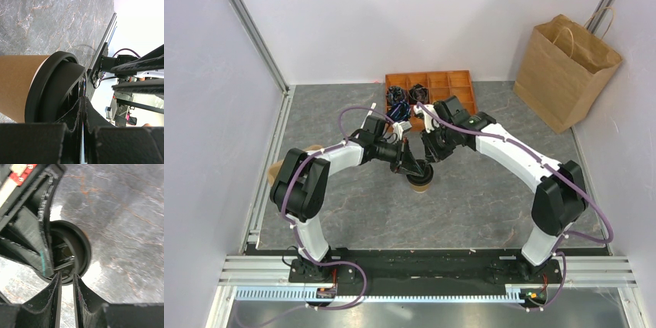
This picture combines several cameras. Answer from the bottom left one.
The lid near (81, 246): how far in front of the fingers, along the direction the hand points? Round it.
0.05 meters
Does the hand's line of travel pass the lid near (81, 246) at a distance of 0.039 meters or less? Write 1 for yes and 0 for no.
1
